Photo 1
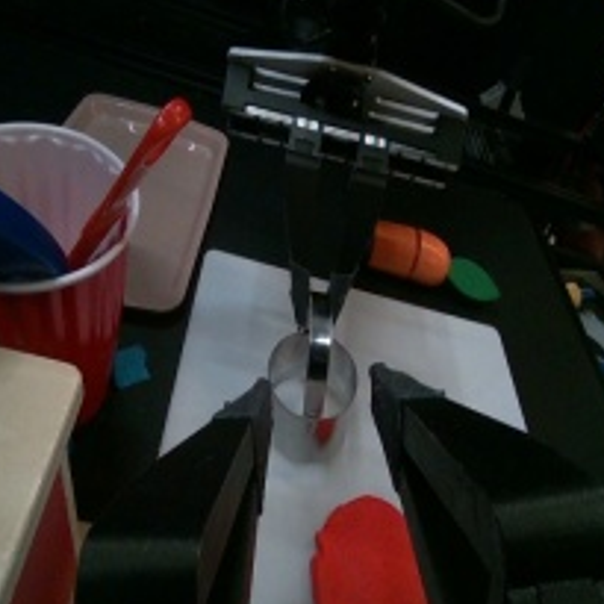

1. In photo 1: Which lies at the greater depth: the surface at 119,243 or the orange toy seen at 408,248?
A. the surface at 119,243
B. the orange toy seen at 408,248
B
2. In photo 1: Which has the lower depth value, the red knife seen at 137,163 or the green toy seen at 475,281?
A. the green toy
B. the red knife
B
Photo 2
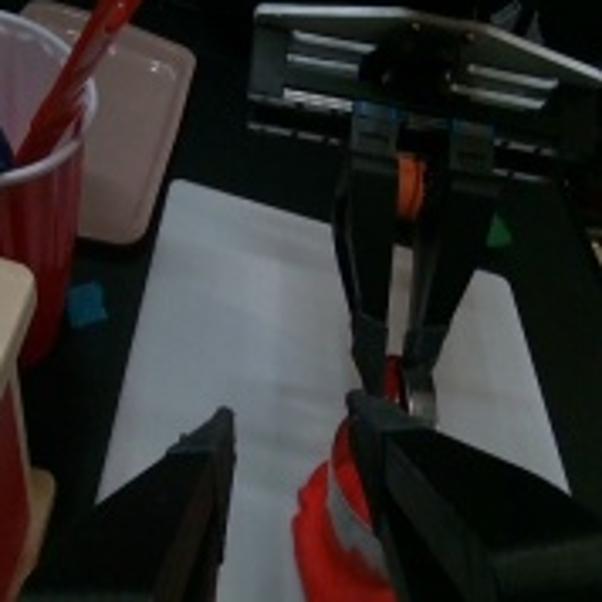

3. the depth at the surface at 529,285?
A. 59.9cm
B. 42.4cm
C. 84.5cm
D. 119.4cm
B
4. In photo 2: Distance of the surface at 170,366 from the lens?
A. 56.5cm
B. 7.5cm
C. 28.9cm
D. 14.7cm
C
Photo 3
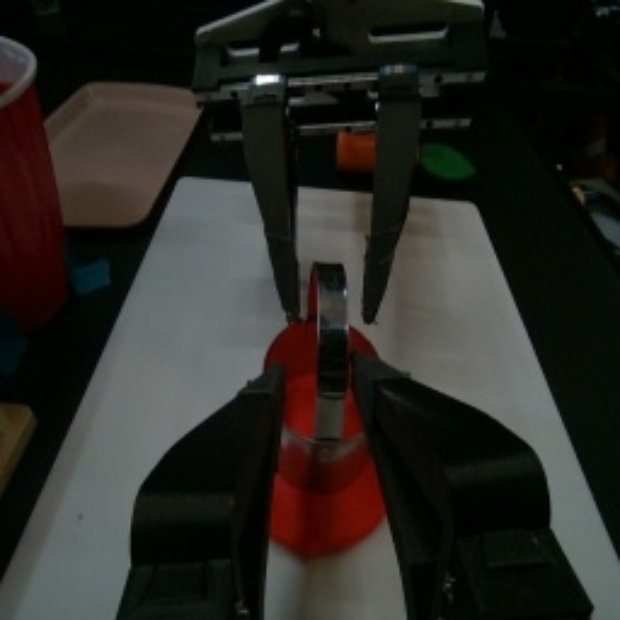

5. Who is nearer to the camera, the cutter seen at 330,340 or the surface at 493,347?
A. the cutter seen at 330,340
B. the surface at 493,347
A
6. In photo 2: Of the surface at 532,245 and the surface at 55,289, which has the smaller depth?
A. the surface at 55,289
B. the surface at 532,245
A
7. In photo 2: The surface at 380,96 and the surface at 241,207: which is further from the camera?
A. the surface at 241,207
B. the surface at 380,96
A
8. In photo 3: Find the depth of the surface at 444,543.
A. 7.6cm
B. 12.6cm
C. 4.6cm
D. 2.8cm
A
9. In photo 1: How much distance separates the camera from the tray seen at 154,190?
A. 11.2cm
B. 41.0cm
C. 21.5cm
B
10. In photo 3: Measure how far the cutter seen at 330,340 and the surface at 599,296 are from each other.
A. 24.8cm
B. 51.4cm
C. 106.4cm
A
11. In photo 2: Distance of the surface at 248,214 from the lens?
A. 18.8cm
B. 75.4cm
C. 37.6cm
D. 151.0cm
C
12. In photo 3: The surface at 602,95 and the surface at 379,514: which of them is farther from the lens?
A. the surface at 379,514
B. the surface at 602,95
B
